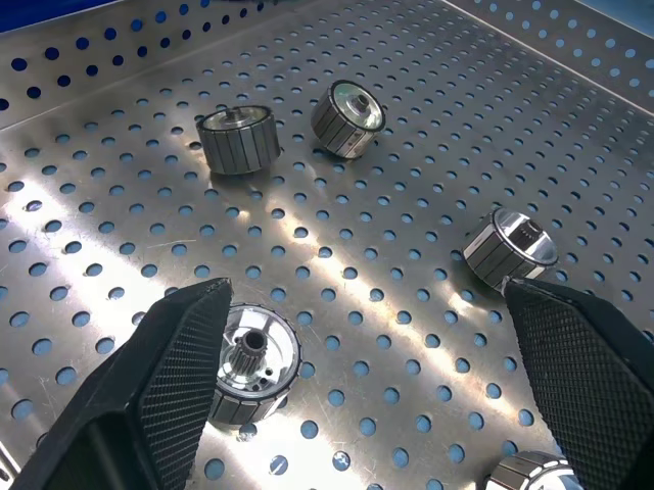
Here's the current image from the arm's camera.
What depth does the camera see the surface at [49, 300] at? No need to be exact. 0.16 m
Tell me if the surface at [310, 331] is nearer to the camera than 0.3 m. Yes
